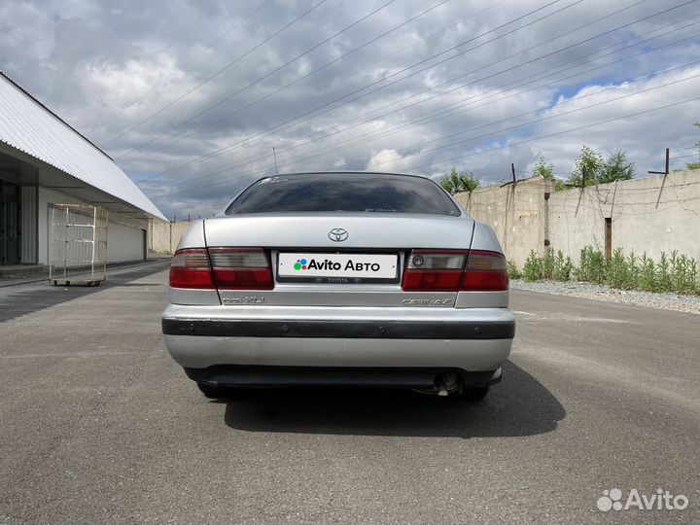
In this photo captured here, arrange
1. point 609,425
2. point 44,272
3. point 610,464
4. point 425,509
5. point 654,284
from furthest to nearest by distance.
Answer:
point 44,272 → point 654,284 → point 609,425 → point 610,464 → point 425,509

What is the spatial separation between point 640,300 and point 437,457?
10321 mm

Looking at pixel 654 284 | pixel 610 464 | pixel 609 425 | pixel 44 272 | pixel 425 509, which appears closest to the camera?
pixel 425 509

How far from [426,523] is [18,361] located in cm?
408

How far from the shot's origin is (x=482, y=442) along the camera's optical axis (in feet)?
9.30

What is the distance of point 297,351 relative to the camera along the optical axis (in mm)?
2707

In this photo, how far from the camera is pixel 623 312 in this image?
358 inches

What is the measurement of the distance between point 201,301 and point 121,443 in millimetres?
813

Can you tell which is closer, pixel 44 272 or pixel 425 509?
pixel 425 509

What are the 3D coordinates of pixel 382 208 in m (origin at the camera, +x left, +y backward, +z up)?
(-0.20, -3.43, 0.34)

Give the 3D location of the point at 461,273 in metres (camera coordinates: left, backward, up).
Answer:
(-0.57, -2.82, -0.06)

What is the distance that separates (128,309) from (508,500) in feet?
24.6

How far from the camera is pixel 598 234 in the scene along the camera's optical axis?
15.6 meters

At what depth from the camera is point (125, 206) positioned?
84.9 feet

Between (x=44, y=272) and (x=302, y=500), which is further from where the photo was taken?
(x=44, y=272)

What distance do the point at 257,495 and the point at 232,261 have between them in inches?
45.2

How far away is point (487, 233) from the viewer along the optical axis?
9.80 feet

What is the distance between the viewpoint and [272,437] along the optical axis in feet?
9.48

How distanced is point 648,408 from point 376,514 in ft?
7.40

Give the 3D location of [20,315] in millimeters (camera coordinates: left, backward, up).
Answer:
(4549, -7594, -732)

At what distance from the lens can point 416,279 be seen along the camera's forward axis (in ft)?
9.15

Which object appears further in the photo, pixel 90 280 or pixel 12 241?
pixel 12 241

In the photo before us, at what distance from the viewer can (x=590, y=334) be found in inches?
257
